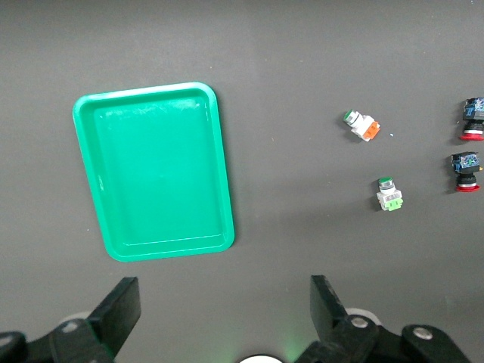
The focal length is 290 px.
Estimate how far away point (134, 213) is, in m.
0.60
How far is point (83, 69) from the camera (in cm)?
53.7
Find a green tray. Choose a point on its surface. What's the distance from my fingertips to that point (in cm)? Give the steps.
Where the fingertips would meet: pixel (225, 295), depth: about 16.4 cm
Green tray: pixel (150, 141), depth: about 56.8 cm
Forward = object depth - fingertip depth = 56.8 - 16.4 = 40.4 cm
Right of the fingertips: about -17.3 cm
Down from the fingertips: about -14.6 cm
Straight-line distance = sqrt(forward^2 + right^2 + down^2) = sqrt(40.4^2 + (-17.3)^2 + (-14.6)^2) = 46.3 cm
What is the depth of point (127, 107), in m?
0.55
